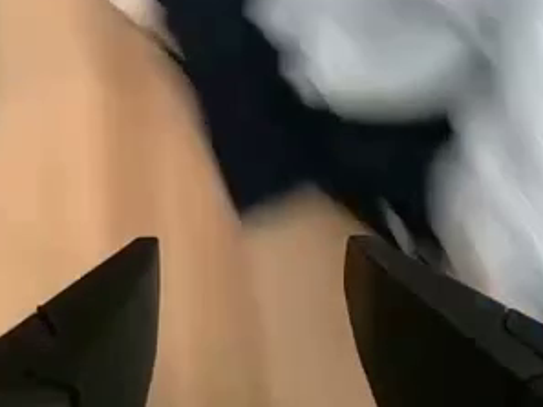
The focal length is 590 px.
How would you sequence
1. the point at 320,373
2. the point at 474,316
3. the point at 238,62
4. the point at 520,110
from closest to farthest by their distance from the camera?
the point at 474,316, the point at 520,110, the point at 320,373, the point at 238,62

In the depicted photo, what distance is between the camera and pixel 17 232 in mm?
277

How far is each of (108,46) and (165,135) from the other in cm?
6.3

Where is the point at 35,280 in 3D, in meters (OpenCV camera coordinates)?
(-0.111, 0.036, 0.272)

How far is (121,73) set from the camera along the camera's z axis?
1.021 feet

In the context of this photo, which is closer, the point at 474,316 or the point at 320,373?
the point at 474,316

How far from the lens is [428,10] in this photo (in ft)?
0.874

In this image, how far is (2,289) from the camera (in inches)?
10.57

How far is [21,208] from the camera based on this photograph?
11.06 inches

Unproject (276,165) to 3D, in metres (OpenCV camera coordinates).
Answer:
(0.002, -0.020, 0.305)

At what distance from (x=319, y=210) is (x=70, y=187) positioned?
125mm

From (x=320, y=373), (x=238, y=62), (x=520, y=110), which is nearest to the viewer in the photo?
(x=520, y=110)

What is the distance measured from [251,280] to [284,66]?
11.1 centimetres

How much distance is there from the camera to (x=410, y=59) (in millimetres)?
277

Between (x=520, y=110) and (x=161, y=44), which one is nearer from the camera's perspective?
(x=520, y=110)

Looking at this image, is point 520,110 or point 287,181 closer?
point 520,110

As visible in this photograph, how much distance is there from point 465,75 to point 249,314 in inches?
5.87

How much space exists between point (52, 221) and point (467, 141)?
0.636 ft

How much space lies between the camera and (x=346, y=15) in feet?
0.889

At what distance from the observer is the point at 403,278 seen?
0.286ft

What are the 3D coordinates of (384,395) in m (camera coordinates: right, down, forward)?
(0.017, 0.029, 0.093)

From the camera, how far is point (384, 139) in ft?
0.948

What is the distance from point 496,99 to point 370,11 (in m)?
0.066
